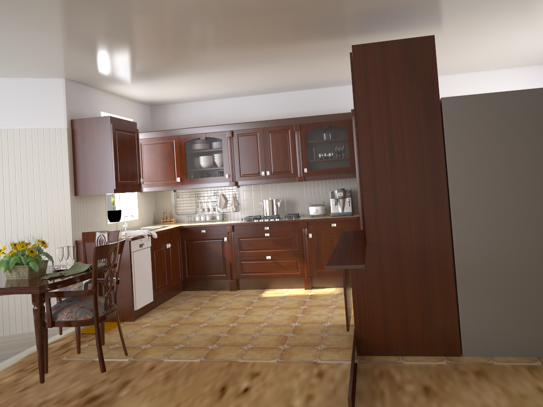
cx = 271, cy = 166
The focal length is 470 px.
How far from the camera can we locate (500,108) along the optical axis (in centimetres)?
313

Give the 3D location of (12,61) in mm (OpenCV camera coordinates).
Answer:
(-2222, -901, 4029)

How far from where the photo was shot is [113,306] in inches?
117

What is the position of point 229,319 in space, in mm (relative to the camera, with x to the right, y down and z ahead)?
(-391, 1441, 4406)

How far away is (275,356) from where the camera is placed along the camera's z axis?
3371 millimetres

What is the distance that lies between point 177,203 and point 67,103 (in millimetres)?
2194

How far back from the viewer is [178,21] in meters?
3.35

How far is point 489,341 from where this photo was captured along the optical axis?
10.2 ft

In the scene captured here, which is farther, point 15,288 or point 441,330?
point 441,330

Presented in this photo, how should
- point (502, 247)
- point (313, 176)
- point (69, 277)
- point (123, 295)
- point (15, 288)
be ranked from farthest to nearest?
point (313, 176) → point (123, 295) → point (502, 247) → point (69, 277) → point (15, 288)

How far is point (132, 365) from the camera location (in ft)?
11.1

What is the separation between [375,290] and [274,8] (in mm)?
2076

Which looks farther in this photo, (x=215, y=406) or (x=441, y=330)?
(x=441, y=330)

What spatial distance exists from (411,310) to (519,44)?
9.77ft

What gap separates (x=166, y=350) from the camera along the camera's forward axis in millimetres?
3663

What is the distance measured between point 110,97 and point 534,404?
195 inches

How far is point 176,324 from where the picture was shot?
4350 mm

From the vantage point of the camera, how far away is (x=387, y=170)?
3.27 m

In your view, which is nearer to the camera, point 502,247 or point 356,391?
point 356,391

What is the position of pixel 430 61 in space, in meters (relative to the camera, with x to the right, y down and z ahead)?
(1.10, -0.72, 3.23)

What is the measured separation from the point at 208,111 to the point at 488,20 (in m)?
3.71

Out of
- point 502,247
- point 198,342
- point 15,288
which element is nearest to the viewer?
point 15,288

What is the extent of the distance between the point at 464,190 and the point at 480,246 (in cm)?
38
